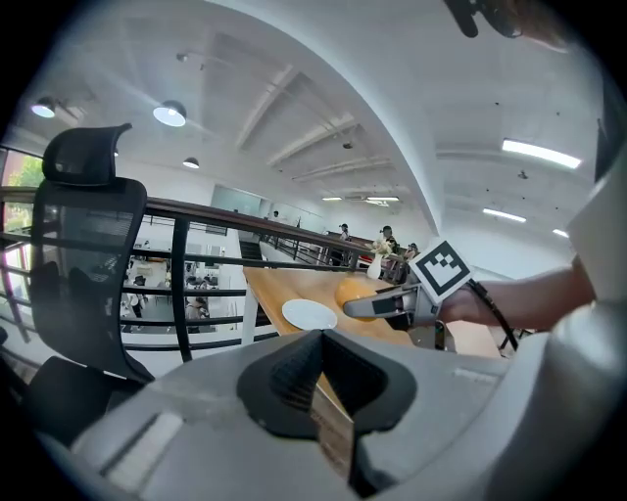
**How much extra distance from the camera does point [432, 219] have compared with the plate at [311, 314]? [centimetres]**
253 centimetres.

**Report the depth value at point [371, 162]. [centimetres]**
332 centimetres.

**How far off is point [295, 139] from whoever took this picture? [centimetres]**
368 centimetres.

